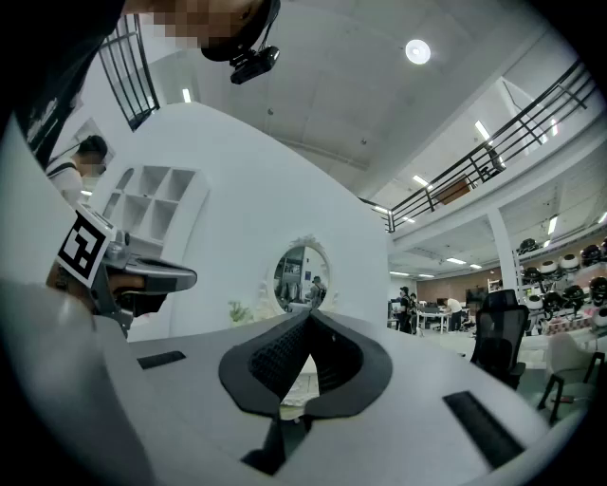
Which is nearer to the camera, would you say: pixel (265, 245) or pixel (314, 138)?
pixel (265, 245)
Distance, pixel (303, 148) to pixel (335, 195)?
approximately 14.0 feet
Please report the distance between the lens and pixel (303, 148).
approximately 15.0 feet
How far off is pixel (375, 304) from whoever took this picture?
approximately 4.0 feet
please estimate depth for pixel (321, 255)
approximately 4.0 feet
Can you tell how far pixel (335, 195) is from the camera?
approximately 4.8 feet
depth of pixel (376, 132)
approximately 11.5 feet
